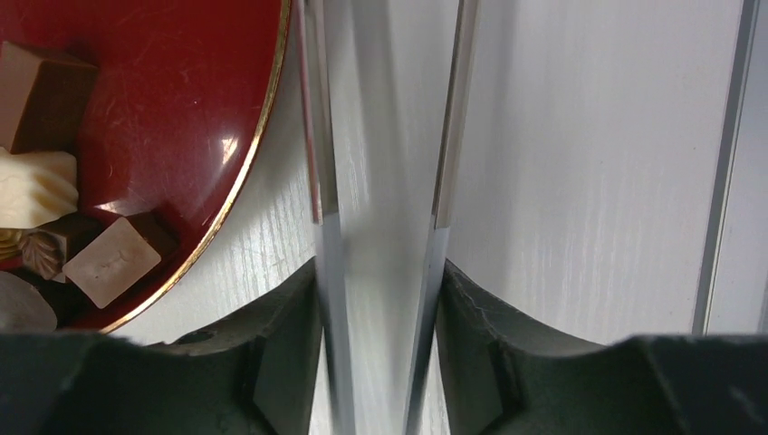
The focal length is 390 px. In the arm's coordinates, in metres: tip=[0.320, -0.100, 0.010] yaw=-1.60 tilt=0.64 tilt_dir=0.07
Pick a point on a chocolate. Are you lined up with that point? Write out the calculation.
Chocolate: pixel (134, 244)
Going straight down, the gripper lands at: (379, 257)
Gap right in the picture ≈ -0.086 m
Gap up in the picture ≈ 0.009 m
Picture right, in the arm's axes = (cos(yaw), sin(yaw)) = (cos(-1.60), sin(-1.60)) = (-0.029, -1.000)
Picture up, in the arm's axes = (-sin(yaw), cos(yaw)) = (1.000, -0.029)
Move = gap right × picture right + gap up × picture up = -0.086 × (-0.029, -1.000) + 0.009 × (1.000, -0.029) = (0.011, 0.086) m
Goal = tip + move = (0.320, -0.100) + (0.011, 0.086) = (0.331, -0.014) m
Distance to move = √(0.011² + 0.086²) = 0.087 m
Lined up (within 0.02 m)? 0.087 ≥ 0.02, so no
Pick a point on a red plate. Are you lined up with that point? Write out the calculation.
Red plate: pixel (185, 53)
Going straight down, the gripper lands at: (379, 257)
Gap right in the picture ≈ -0.067 m
Gap up in the picture ≈ 0.075 m
Picture right, in the arm's axes = (cos(yaw), sin(yaw)) = (cos(-1.60), sin(-1.60)) = (-0.029, -1.000)
Picture up, in the arm's axes = (-sin(yaw), cos(yaw)) = (1.000, -0.029)
Move = gap right × picture right + gap up × picture up = -0.067 × (-0.029, -1.000) + 0.075 × (1.000, -0.029) = (0.077, 0.065) m
Goal = tip + move = (0.320, -0.100) + (0.077, 0.065) = (0.397, -0.035) m
Distance to move = √(0.077² + 0.065²) = 0.101 m
Lined up (within 0.02 m)? 0.101 ≥ 0.02, so no
